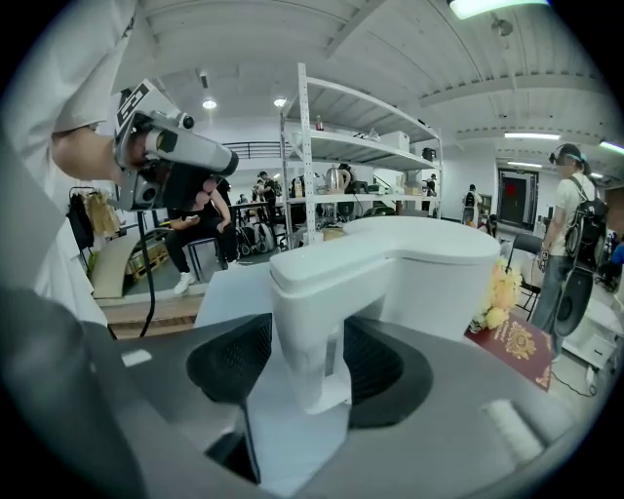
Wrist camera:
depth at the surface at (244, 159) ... 589.1 centimetres
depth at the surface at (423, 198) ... 137.9 centimetres
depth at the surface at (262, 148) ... 601.8 centimetres
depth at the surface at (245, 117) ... 505.4 centimetres
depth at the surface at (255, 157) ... 606.3 centimetres
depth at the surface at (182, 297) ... 123.5 centimetres
